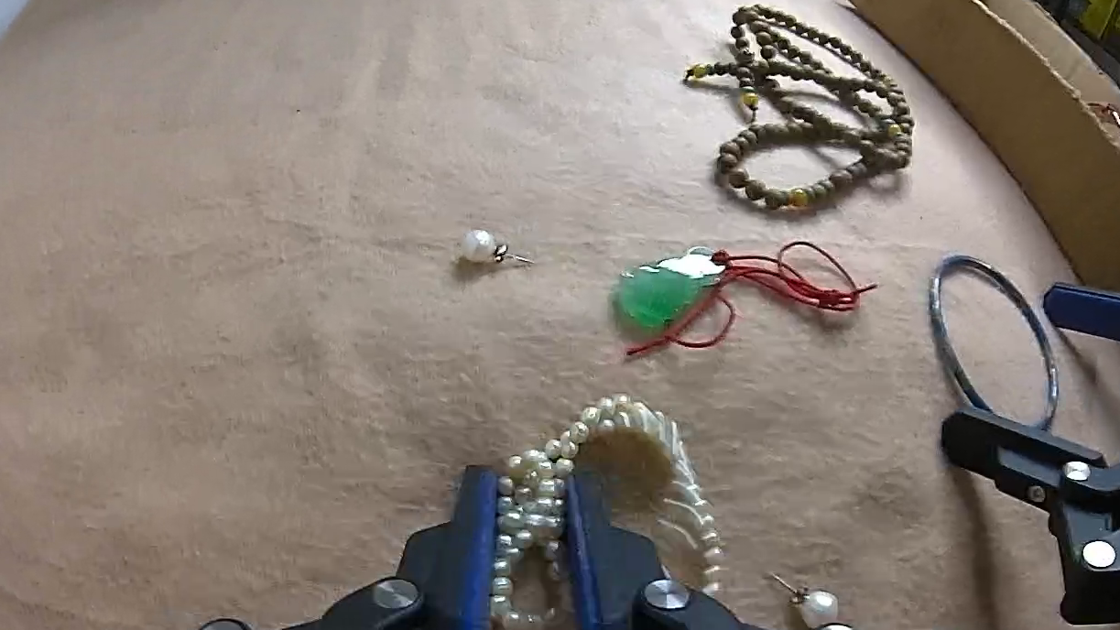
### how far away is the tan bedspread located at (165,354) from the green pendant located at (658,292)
13.3 cm

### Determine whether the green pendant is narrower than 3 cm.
Yes

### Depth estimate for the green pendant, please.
14.4 cm

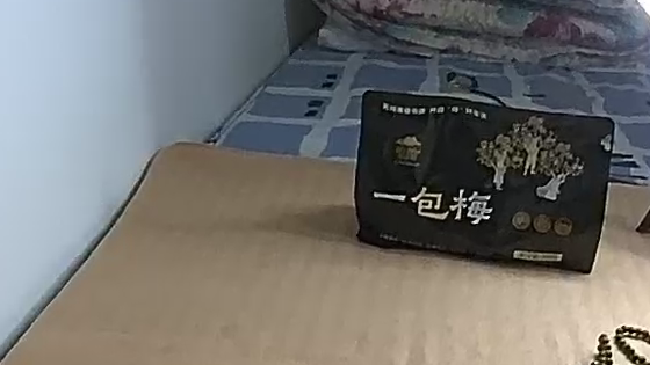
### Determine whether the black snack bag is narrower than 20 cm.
Yes

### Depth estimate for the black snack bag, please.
65.9 cm

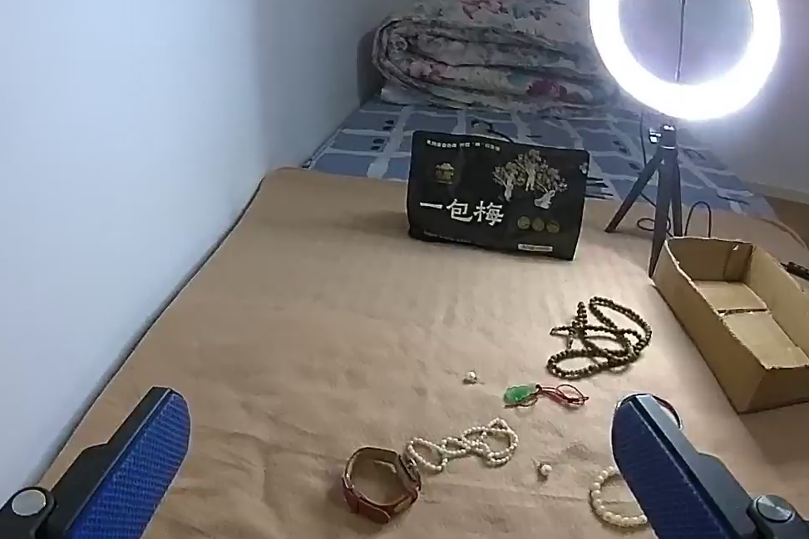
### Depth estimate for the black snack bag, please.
67.0 cm

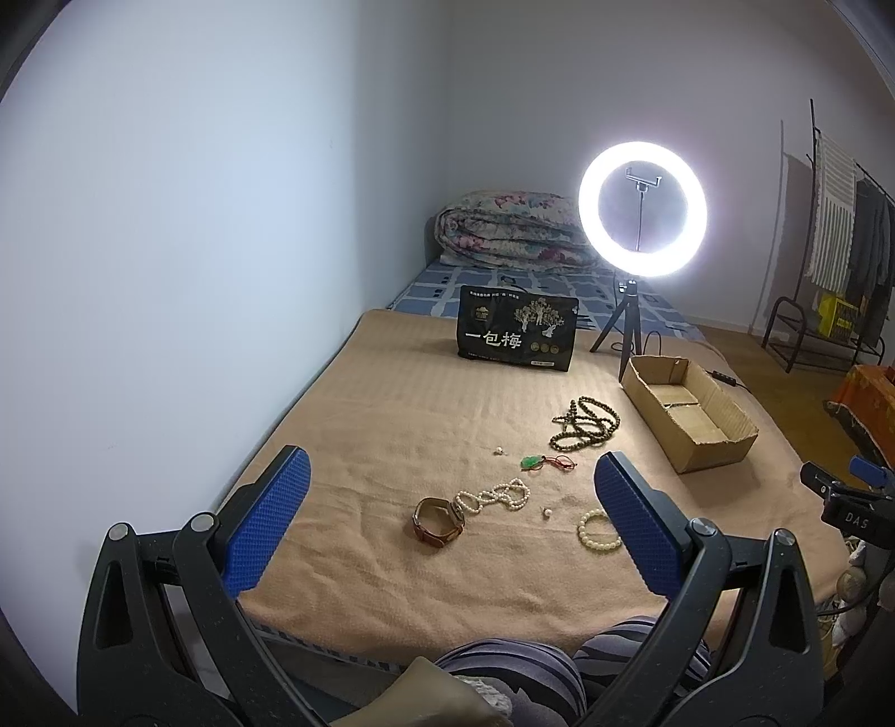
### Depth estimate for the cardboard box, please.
52.7 cm

